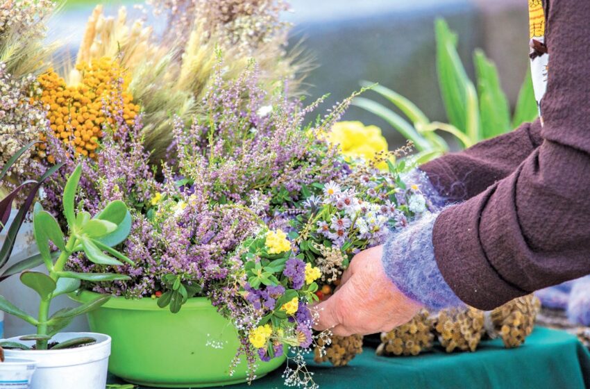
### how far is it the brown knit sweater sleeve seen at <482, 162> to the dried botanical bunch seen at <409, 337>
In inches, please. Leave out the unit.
9.4

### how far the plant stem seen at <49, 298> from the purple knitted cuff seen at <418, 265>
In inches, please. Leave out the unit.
14.6

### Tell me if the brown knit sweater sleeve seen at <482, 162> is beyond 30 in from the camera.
yep

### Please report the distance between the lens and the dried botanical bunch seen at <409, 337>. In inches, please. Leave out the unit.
46.4

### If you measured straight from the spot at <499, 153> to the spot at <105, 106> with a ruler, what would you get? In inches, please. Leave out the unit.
19.8

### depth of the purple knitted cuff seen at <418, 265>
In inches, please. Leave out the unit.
39.5

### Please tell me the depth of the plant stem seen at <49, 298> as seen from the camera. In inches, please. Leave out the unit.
36.3

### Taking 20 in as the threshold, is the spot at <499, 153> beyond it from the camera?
yep

